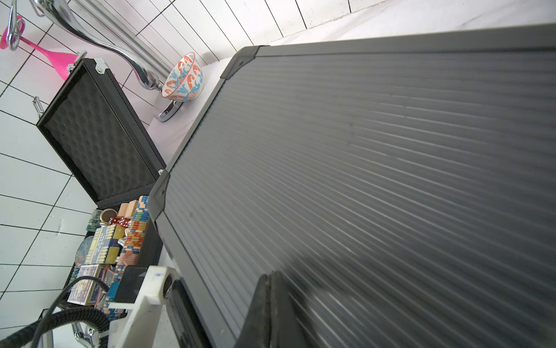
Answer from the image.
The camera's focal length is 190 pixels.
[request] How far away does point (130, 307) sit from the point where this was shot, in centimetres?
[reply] The camera is 17.6 cm from point (130, 307).
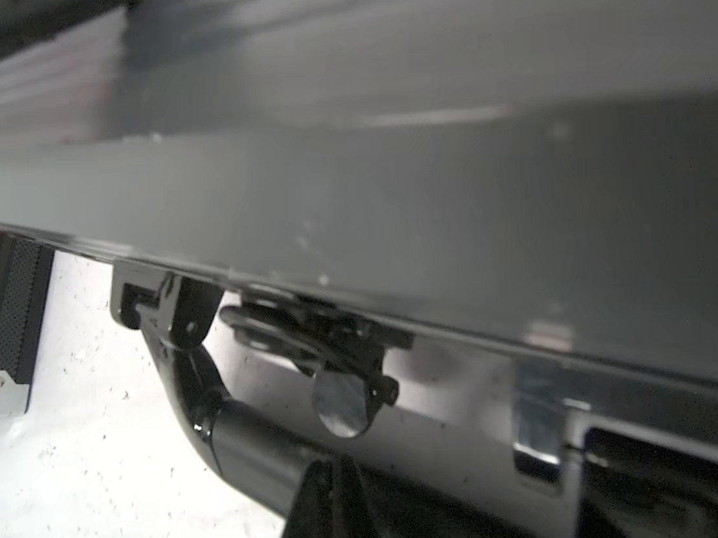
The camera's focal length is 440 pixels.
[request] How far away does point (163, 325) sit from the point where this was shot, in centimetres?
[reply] The camera is 12.1 cm from point (163, 325).
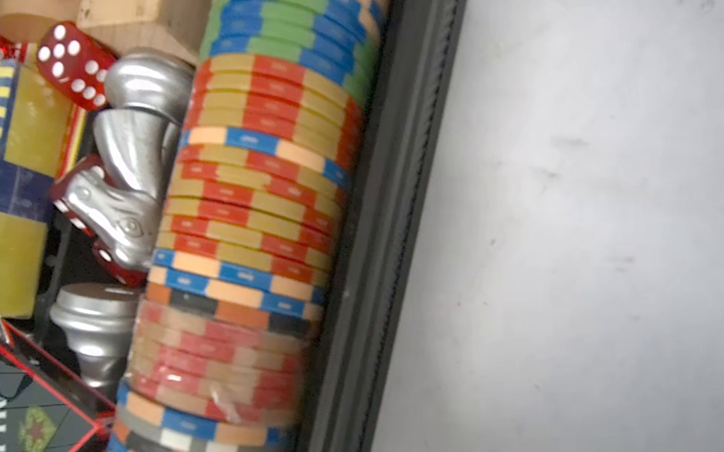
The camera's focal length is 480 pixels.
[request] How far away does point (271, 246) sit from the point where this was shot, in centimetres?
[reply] The camera is 8.6 cm from point (271, 246).
